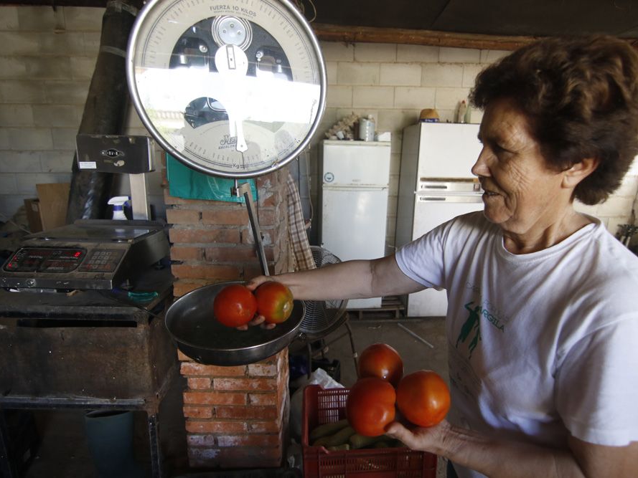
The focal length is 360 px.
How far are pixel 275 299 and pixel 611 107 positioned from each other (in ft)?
2.38

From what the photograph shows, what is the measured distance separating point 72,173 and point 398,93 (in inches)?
108

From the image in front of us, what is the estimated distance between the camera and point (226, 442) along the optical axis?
1.50 metres

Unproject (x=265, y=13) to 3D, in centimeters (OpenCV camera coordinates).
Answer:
(-10, -41, 66)

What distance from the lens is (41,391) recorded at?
132cm

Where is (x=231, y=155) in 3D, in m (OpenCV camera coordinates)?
(-0.17, -0.17, 0.72)

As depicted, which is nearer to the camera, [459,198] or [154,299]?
[154,299]

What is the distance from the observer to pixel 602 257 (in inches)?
24.8

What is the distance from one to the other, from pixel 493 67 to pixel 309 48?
396 mm

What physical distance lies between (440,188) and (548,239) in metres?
2.53

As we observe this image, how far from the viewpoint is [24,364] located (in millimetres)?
1303

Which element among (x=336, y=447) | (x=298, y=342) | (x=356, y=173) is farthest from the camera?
(x=356, y=173)

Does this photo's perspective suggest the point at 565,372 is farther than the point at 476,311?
No

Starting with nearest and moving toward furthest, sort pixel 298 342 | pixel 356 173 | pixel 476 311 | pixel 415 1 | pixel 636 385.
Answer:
pixel 636 385, pixel 476 311, pixel 298 342, pixel 415 1, pixel 356 173

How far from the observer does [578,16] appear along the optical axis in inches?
105

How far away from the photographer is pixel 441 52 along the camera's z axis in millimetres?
3354

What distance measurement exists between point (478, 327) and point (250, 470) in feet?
3.94

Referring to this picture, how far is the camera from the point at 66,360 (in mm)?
1300

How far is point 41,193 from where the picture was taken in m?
2.84

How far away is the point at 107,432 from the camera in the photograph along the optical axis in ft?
5.33

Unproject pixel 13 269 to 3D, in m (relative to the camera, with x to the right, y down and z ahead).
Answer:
(-0.99, 0.10, 1.21)

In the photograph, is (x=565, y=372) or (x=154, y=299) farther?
(x=154, y=299)

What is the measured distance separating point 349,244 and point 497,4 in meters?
2.15
